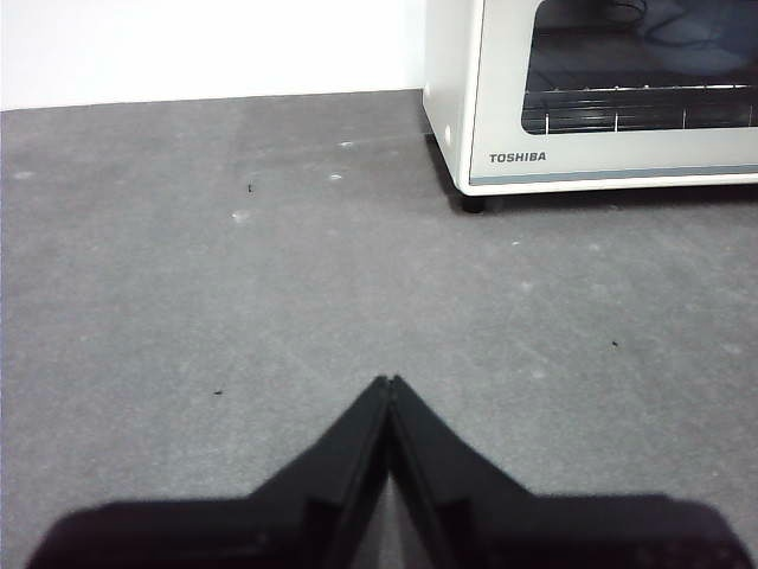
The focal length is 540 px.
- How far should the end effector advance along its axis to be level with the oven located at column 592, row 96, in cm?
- around 28.1 cm
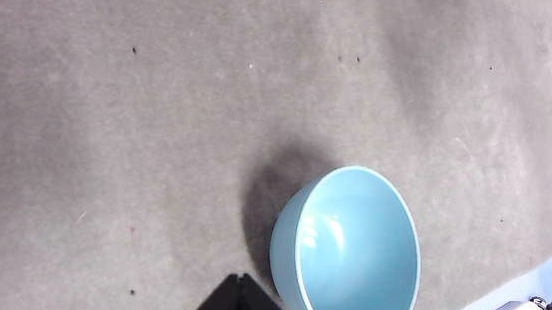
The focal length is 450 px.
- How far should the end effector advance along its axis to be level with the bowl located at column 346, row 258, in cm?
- around 20.9 cm
